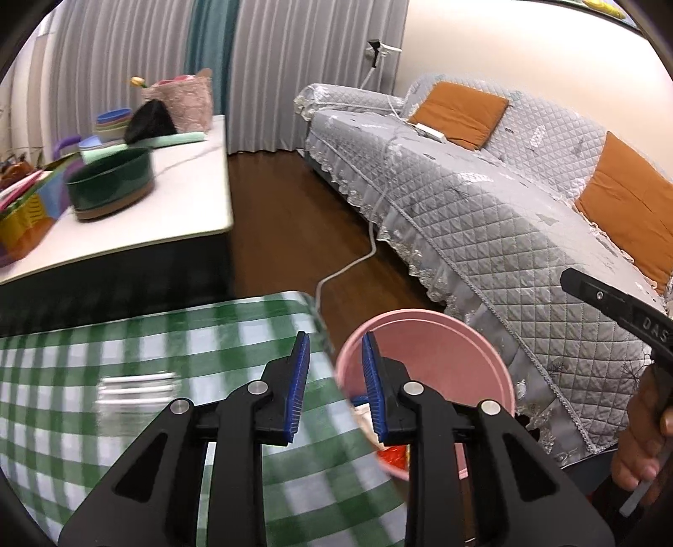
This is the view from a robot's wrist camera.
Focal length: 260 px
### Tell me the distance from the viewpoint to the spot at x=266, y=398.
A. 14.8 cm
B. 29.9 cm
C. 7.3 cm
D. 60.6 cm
C

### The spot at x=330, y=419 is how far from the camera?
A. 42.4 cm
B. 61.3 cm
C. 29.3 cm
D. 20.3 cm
D

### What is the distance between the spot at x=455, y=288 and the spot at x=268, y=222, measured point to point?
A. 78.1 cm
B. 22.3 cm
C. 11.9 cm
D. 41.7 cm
A

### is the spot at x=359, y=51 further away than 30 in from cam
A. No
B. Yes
B

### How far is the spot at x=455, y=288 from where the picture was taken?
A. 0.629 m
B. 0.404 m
A

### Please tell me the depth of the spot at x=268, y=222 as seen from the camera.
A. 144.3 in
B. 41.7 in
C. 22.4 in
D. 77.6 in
B

